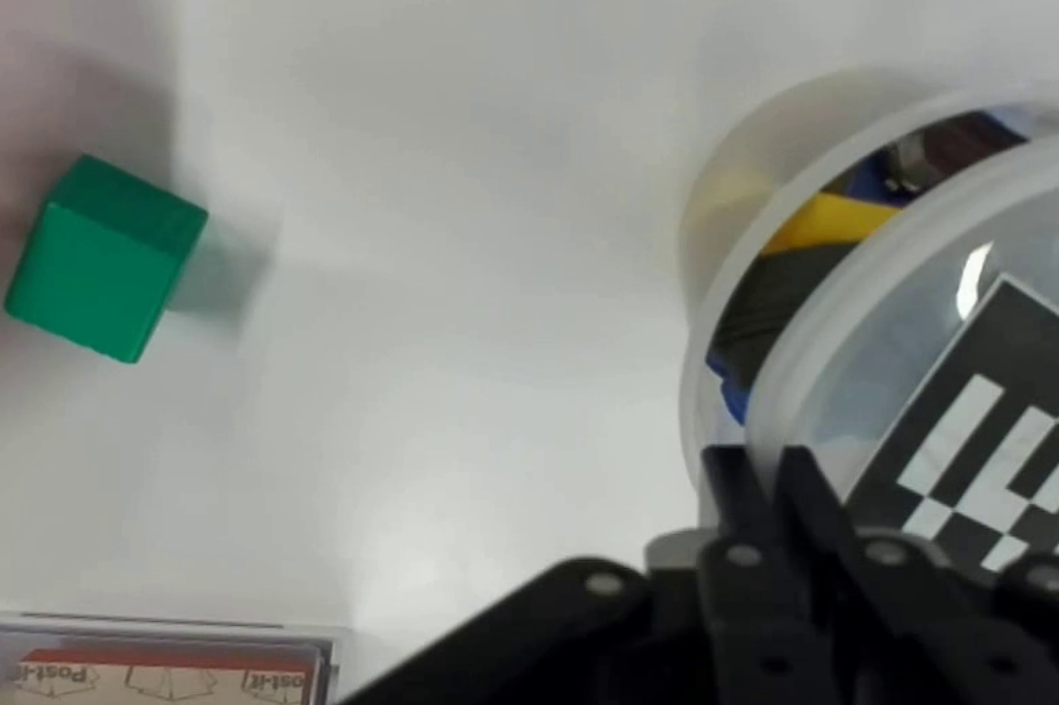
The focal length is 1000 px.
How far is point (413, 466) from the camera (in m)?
0.281
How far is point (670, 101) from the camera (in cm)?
23.8
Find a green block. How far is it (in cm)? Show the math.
Location: (114, 228)
Endpoints: (65, 337), (140, 179)
Span in pixels = √((140 - 65)² + (337 - 179)²) = 175 px
Real span ≈ 4.0 cm
Depth = focal length · real span / span in pixels = 1000 · 4.0 / 175 = 22.9 cm
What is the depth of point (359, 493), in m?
0.284
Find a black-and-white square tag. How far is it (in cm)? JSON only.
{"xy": [1027, 423], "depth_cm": 18.0}
